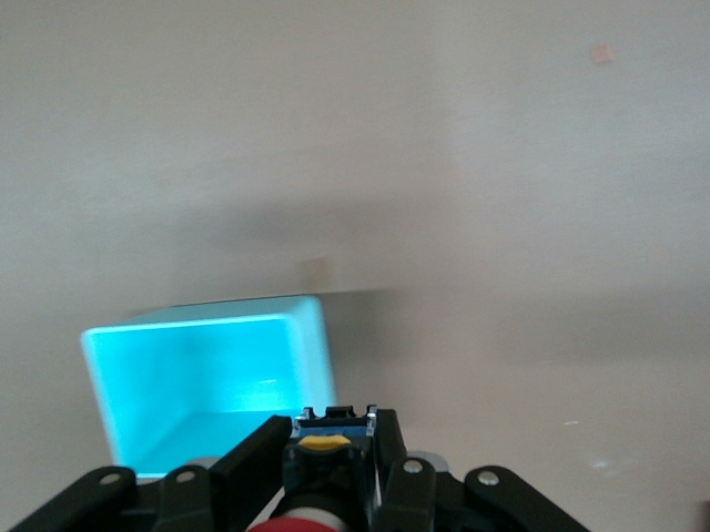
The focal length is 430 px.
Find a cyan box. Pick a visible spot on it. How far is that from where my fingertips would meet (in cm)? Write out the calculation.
Where the fingertips would meet: at (331, 433), depth ~ 16.4 cm
Cyan box: at (206, 379), depth ~ 35.5 cm
Ahead = object depth - fingertip depth = 35.5 - 16.4 = 19.1 cm
Right of the fingertips ~ -11.5 cm
Down from the fingertips ~ 2.8 cm
Distance = sqrt(ahead**2 + right**2 + down**2) = sqrt(19.1**2 + (-11.5)**2 + 2.8**2) = 22.5 cm
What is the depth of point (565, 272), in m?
0.29
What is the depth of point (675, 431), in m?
0.30
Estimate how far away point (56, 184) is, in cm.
34.4
